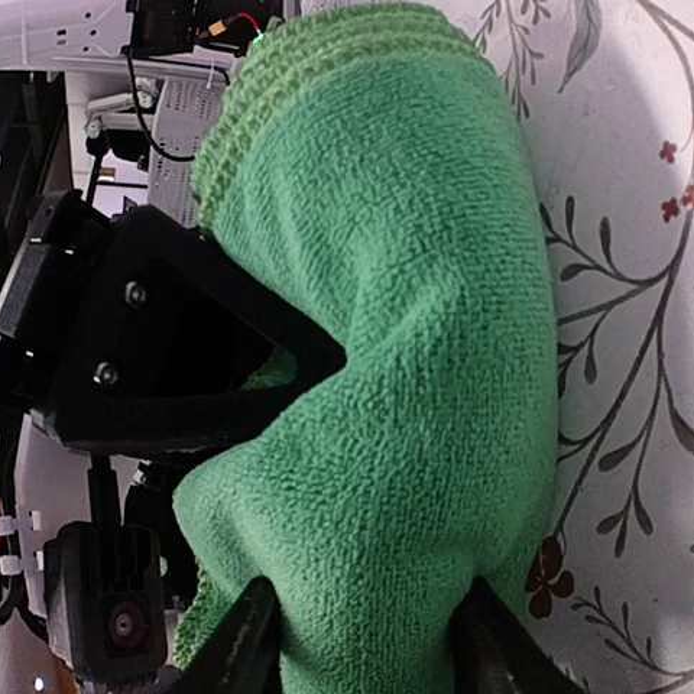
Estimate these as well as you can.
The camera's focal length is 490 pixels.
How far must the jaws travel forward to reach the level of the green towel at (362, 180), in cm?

2.2 centimeters

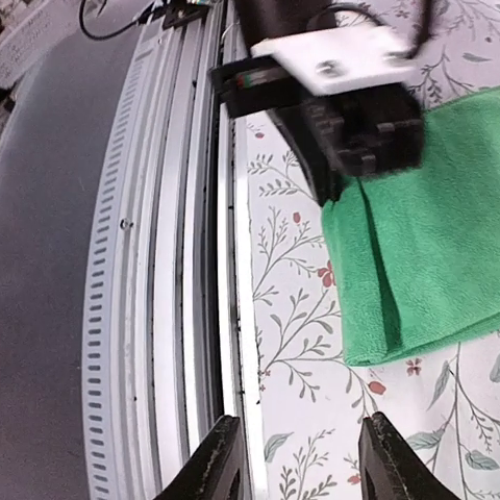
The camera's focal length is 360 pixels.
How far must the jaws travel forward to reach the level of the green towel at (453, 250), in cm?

11.7 centimeters

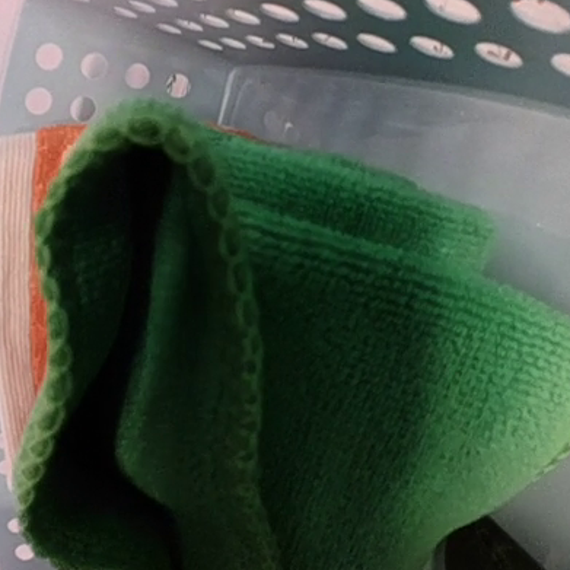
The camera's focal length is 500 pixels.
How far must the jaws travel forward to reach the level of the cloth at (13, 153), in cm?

7.0 centimeters

